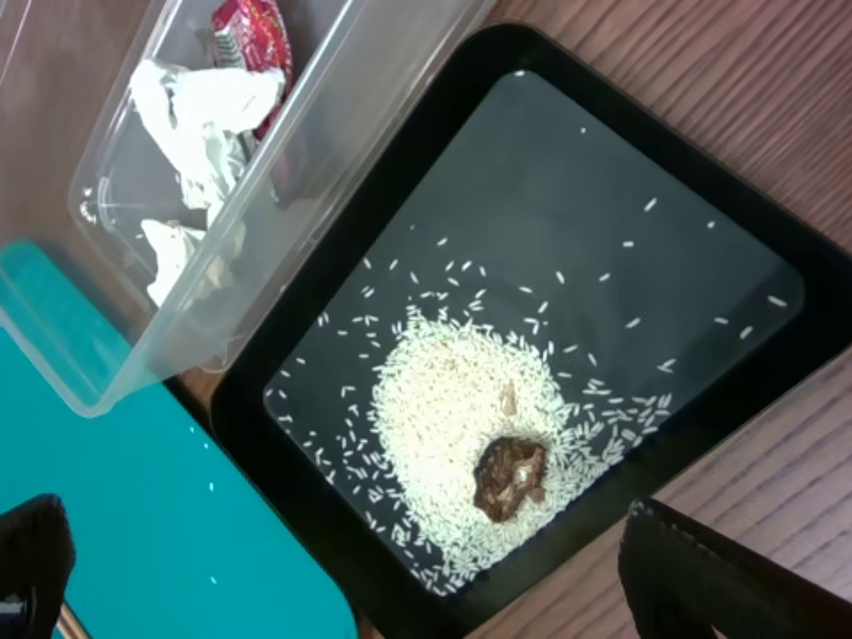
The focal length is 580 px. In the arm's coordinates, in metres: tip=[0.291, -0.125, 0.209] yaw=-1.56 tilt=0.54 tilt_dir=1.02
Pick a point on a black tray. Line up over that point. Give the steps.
Black tray: at (819, 277)
Where the gripper would land: (543, 331)
Offset right in the picture: about 0.105 m
Offset up in the picture: about 0.031 m
Picture right, in the arm's axes = (cos(yaw), sin(yaw)) = (cos(-1.56), sin(-1.56)) = (0.011, -1.000)
Picture up, in the arm's axes = (-sin(yaw), cos(yaw)) = (1.000, 0.011)
Move = offset right * picture right + offset up * picture up = 0.105 * (0.011, -1.000) + 0.031 * (1.000, 0.011) = (0.032, -0.105) m
Goal = tip + move = (0.291, -0.125) + (0.032, -0.105) = (0.323, -0.230) m
Length of the move = sqrt(0.032^2 + (-0.105)^2) = 0.110 m
Lined up before the move (within 0.02 m)? 0.110 >= 0.02, so no
